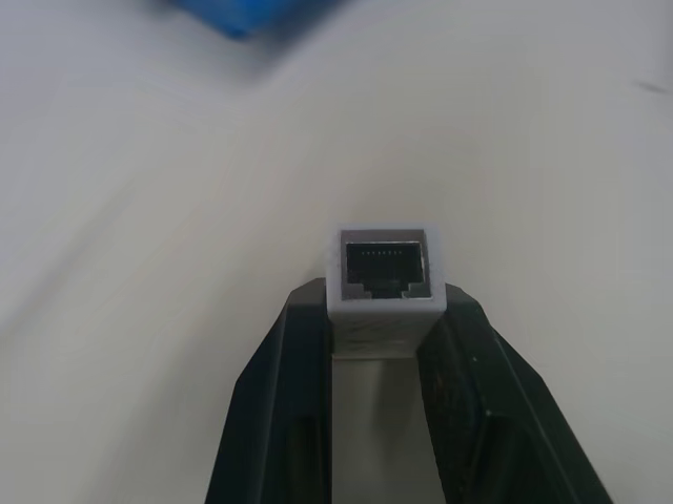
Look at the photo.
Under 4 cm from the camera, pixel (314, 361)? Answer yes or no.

no

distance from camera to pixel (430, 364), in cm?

8.0 cm

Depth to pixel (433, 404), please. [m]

0.077 m

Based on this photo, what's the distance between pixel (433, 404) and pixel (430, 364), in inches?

0.3 in

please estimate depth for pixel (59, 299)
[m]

0.100 m

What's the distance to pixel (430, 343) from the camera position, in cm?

8.0 cm

